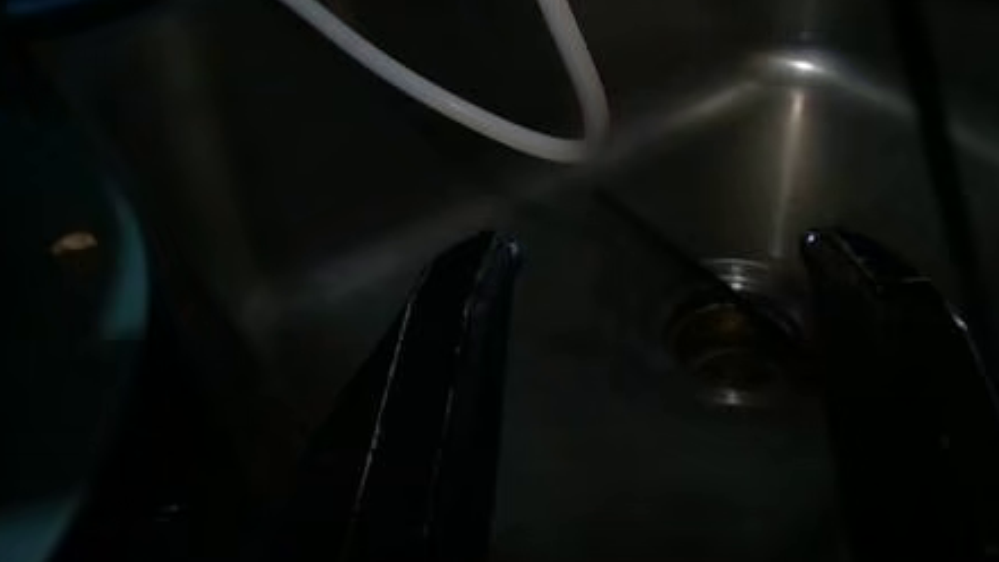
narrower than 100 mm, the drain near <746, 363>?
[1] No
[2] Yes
2
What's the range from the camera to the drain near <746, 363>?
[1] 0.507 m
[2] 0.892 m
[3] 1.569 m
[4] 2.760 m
1
